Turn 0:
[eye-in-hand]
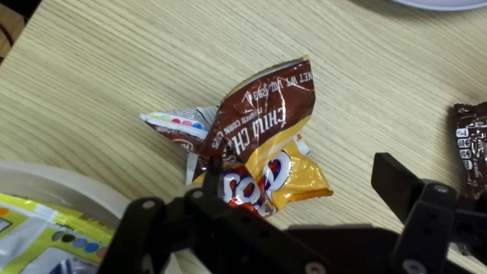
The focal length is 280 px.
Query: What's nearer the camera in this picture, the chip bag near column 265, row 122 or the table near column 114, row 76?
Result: chip bag
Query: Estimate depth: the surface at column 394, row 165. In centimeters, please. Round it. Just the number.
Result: 14
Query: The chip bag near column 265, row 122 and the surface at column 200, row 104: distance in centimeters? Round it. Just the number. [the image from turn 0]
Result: 8
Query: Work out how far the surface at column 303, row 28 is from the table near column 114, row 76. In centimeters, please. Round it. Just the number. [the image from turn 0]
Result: 15
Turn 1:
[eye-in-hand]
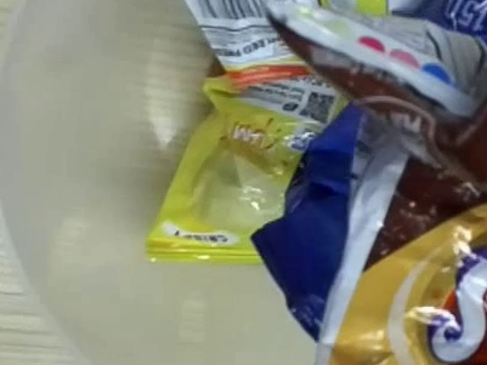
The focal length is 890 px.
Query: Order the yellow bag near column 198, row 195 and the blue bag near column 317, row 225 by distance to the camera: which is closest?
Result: blue bag
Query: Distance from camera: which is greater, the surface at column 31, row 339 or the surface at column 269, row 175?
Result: surface at column 31, row 339
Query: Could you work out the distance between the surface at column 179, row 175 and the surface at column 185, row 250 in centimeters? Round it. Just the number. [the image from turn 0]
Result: 6
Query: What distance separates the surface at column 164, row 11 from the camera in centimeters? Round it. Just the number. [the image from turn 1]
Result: 33
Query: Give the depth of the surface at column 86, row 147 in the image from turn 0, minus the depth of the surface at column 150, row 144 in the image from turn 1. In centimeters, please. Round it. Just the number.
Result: -14
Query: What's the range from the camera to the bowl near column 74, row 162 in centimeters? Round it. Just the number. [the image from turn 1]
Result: 33
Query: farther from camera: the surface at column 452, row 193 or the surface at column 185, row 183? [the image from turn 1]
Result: surface at column 185, row 183
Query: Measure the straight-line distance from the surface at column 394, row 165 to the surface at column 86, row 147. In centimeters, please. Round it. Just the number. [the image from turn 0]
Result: 20
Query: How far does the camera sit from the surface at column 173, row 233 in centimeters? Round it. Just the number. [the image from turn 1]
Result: 33
